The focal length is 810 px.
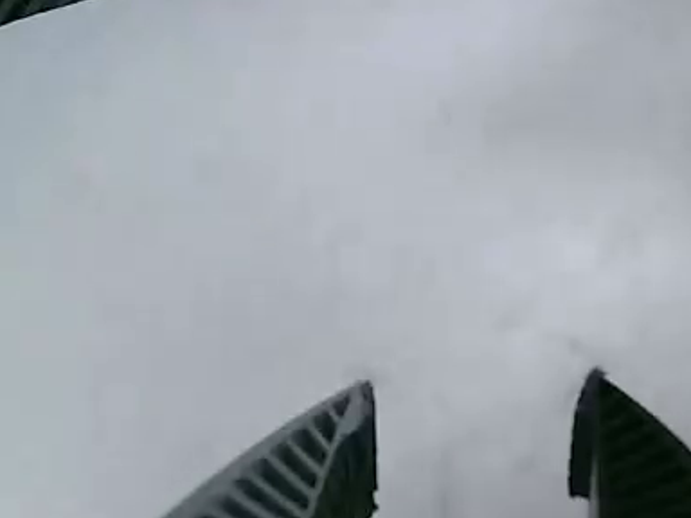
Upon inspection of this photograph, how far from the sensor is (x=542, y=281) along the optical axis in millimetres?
224

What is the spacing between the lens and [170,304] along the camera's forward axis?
0.287 metres

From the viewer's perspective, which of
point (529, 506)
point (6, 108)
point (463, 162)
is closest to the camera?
point (529, 506)

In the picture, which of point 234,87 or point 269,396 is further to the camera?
point 234,87

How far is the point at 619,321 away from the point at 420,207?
0.080 m

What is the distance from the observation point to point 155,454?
0.251 meters

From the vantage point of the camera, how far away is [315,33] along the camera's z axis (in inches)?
13.66

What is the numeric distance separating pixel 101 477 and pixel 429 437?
0.106 m

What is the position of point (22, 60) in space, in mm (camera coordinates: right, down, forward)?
(-175, -108, 460)

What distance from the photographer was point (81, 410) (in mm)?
276

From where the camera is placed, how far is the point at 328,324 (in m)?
0.250

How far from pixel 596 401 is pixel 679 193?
128 mm

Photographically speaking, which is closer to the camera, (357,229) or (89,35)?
(357,229)

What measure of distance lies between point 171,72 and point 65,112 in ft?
0.198

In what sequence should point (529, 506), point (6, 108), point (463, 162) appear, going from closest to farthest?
point (529, 506) < point (463, 162) < point (6, 108)

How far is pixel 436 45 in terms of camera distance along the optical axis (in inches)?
12.11

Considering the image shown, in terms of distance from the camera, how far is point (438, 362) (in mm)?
224

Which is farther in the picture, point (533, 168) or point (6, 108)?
point (6, 108)

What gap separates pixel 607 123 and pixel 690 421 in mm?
103

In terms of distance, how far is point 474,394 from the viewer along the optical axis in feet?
0.699

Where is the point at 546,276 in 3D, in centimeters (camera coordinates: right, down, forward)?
(5.6, 0.5, 22.4)

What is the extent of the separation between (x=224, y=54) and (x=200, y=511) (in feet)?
0.967

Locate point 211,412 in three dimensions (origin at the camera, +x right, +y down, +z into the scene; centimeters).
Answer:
(-4.0, 4.6, 25.0)
